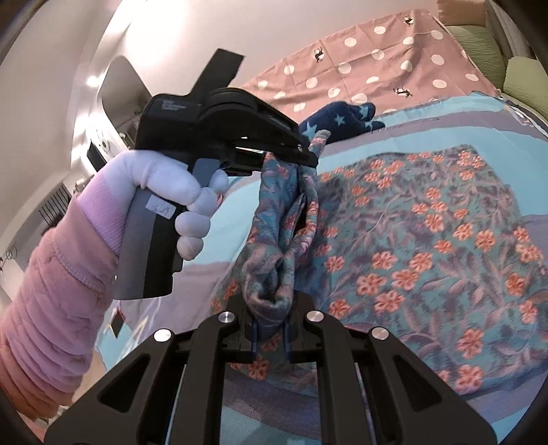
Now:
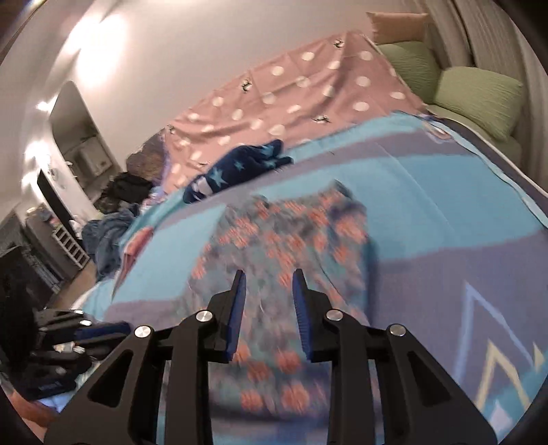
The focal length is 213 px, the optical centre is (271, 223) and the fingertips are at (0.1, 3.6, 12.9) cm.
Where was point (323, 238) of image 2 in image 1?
[476, 191]
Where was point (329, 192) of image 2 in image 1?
[461, 148]
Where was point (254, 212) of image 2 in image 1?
[389, 159]
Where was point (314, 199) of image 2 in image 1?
[450, 153]
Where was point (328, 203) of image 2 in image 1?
[467, 159]
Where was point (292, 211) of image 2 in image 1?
[432, 161]
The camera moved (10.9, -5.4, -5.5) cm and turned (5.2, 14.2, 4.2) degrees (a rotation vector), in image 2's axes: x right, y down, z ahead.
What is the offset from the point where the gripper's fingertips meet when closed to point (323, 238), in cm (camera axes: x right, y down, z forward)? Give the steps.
Match in image 1: (476, 191)
Lens distortion: too large to triangulate
Depth by eye: about 23.6 cm
Right of the camera = (x - centre x) * depth / focal length = (323 - 271) * 23.6 / 213 = 5.8 cm
Down from the camera = (y - centre y) * depth / focal length = (238 - 223) * 23.6 / 213 = 1.7 cm
From the fingertips = (right, down, depth) - fingertips = (5.8, 1.7, 23.6) - (0.1, 3.6, 12.9) = (5.7, -1.9, 10.7) cm
Would the fingertips close on that exact spot? no
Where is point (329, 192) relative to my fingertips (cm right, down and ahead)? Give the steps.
Match in image 1: (461, 148)
Lens distortion: too large to triangulate
Depth by eye: about 30.3 cm
Right of the camera: about 8.6 cm
Down from the camera: about -4.5 cm
From the fingertips = (right, down, depth) - fingertips = (8.6, -4.5, 30.3) - (0.1, 3.6, 12.9) = (8.5, -8.1, 17.4) cm
Would the fingertips close on that exact spot? no
